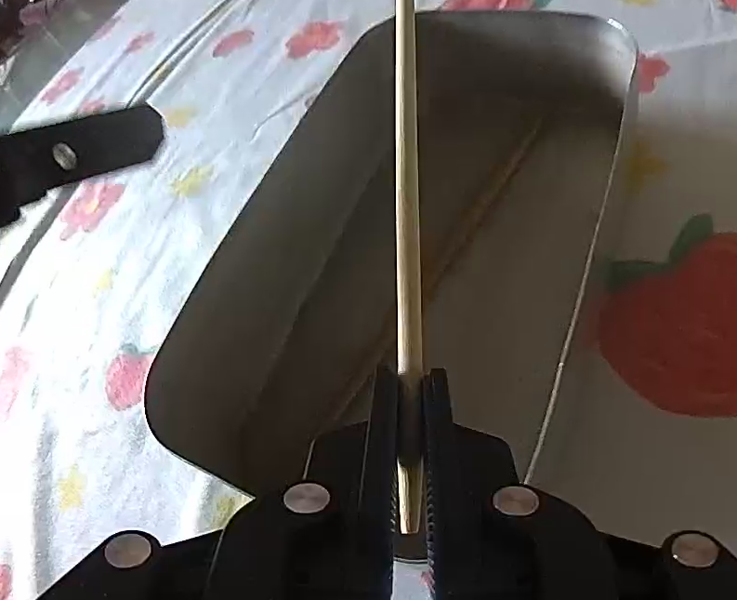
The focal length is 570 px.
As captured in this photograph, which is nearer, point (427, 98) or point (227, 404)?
point (227, 404)

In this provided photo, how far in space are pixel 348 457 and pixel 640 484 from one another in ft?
0.36

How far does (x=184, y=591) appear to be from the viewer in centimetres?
7.3

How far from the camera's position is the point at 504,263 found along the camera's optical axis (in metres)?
0.22

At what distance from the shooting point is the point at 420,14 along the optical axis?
0.23 metres

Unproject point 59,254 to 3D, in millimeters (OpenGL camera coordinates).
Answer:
(-197, 25, -325)

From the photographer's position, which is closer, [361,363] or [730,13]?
[361,363]

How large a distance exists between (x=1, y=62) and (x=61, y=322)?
2.041 ft

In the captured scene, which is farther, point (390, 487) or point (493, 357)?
point (493, 357)

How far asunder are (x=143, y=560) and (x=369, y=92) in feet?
0.73

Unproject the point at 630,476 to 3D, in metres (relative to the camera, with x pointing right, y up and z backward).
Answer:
(0.081, -0.057, -0.160)

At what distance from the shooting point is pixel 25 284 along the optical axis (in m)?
0.32

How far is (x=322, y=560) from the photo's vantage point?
75 mm

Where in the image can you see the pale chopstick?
[404, 139]

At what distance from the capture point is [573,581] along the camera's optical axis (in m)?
0.06

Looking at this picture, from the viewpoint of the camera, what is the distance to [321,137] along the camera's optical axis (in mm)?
226

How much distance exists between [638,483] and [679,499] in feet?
0.05

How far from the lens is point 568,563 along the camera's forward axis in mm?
68
